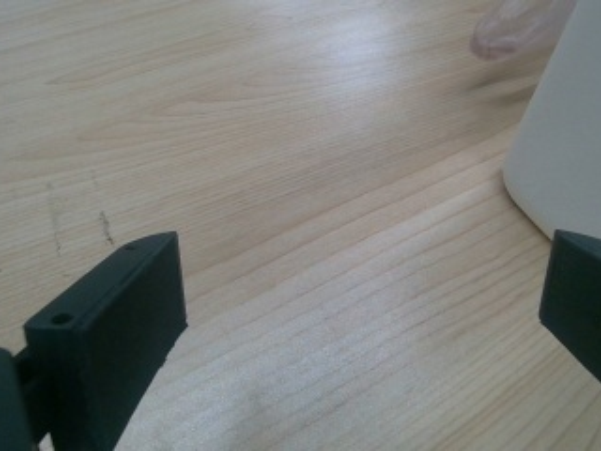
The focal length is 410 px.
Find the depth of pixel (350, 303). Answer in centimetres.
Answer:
Somewhere near 16.3 centimetres.
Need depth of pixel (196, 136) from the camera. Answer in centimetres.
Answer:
21.7 centimetres.
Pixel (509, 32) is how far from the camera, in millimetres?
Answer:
About 217 millimetres.
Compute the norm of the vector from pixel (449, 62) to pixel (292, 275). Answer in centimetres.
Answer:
I'd say 17.2 centimetres.
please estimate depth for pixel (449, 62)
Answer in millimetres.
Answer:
The depth is 247 millimetres.
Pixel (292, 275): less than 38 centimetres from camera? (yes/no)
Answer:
yes
